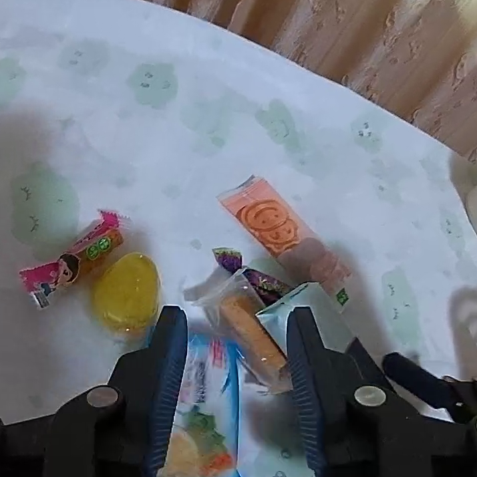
Prompt: The blue packet at <214, 379> is fixed in place. Closer to the camera or farther from it: which way does the orange packet at <258, 207> have to go to reach it?
Response: closer

Prompt: Quick one: in the image, is the blue packet at <214, 379> down or up from the orange packet at <258, 207>?
Response: down

